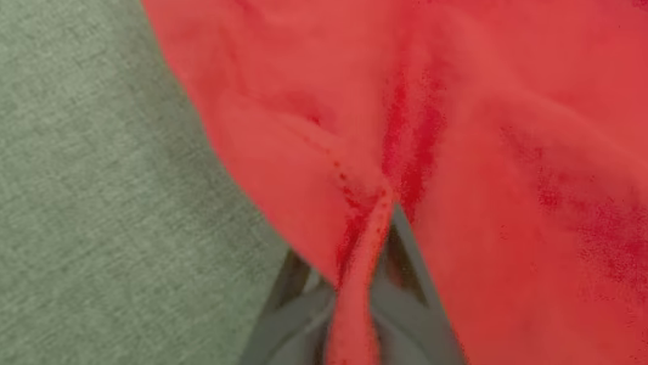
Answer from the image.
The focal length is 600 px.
is the point at column 61, row 136 more distant from the lens than the point at column 561, row 18
Yes or no?

no

From where the camera stands, is the point at column 604, row 22 or the point at column 120, row 360 closer?

point at column 120, row 360

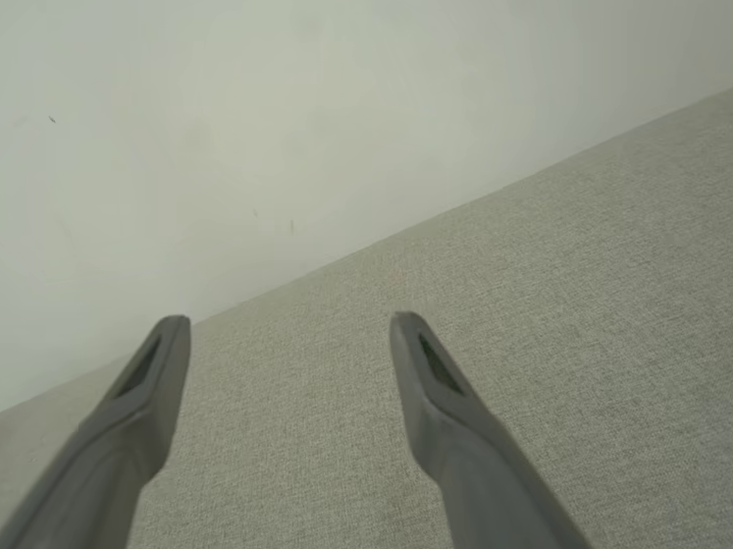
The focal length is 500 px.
is the point at column 233, row 304 more distant from the lens than the point at column 538, row 410
Yes or no?

yes

From where the camera stands, is the point at column 636, row 448 or the point at column 566, row 384 closer?

point at column 636, row 448

